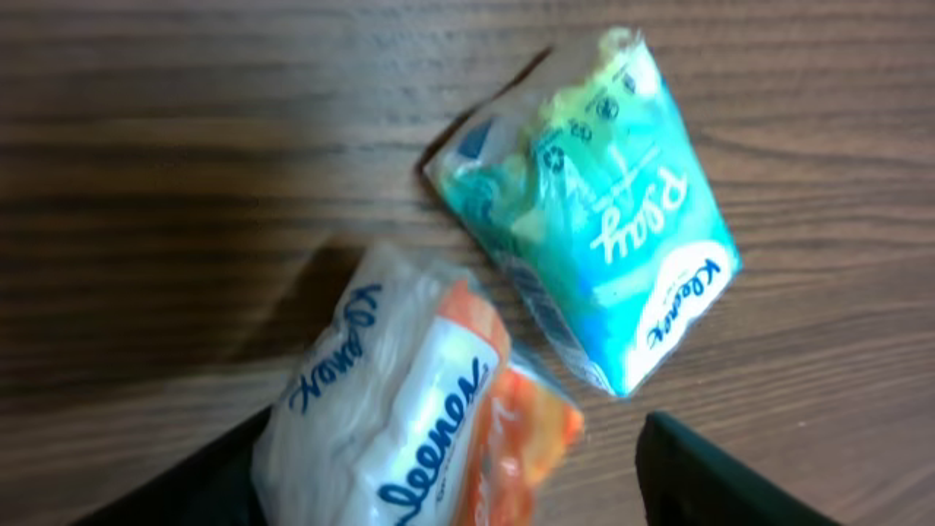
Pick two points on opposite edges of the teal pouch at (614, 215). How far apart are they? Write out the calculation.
Actual span ≈ 6.8 cm
Endpoints: (517, 84), (692, 320)
Span in pixels = √((692 − 517)² + (320 − 84)²) = 294 px
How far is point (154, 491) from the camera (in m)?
0.060
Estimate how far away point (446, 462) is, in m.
0.076
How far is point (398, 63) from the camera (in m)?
0.109
